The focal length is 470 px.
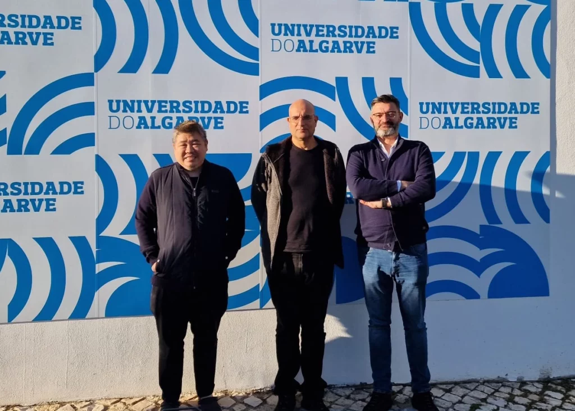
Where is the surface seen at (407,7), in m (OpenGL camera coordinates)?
(0.98, 1.61, -3.79)

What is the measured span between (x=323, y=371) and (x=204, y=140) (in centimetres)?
210

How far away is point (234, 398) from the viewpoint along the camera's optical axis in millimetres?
3600

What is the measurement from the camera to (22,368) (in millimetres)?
3514

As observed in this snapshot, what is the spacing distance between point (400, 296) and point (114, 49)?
2.78m

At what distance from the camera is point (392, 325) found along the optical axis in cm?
385

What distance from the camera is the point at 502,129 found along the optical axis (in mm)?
3912

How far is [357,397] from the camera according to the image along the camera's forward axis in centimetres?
361

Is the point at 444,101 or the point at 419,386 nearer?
the point at 419,386

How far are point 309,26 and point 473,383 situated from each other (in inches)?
127

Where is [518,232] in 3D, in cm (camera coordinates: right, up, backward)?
(194, -23, -394)

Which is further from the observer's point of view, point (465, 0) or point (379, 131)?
point (465, 0)

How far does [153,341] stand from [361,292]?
5.57ft

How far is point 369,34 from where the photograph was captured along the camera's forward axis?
376cm

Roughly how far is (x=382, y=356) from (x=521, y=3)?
3100mm

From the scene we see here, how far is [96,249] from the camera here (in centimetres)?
354

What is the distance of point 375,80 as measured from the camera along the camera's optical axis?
3770 millimetres

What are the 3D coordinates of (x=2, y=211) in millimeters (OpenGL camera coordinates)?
(-2106, -48, -3451)

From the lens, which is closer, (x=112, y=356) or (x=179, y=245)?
(x=179, y=245)

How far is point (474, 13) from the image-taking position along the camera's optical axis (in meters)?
3.85

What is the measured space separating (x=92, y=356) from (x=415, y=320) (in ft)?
7.99
